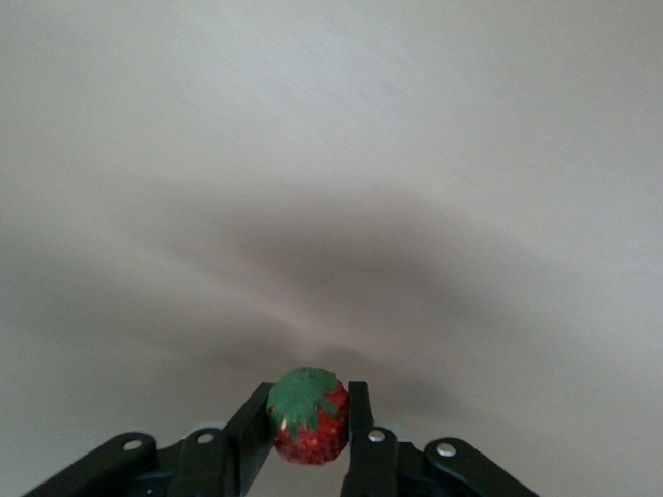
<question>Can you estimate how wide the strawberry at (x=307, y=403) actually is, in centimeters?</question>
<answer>2.6 cm</answer>
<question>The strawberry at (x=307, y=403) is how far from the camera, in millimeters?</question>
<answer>132 mm</answer>
